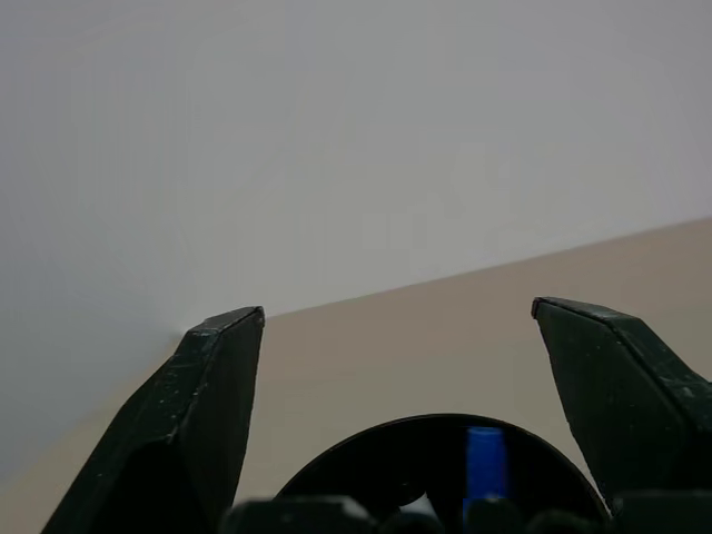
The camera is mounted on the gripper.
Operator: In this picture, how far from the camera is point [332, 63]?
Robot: 50.7cm
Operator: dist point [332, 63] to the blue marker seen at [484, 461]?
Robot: 45.5cm
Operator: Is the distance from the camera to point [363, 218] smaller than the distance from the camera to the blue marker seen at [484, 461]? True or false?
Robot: False
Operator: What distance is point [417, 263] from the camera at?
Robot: 58.3cm
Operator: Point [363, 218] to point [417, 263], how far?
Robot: 9.3cm
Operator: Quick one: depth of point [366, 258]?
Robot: 59.2cm
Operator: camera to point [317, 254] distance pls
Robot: 60.0cm
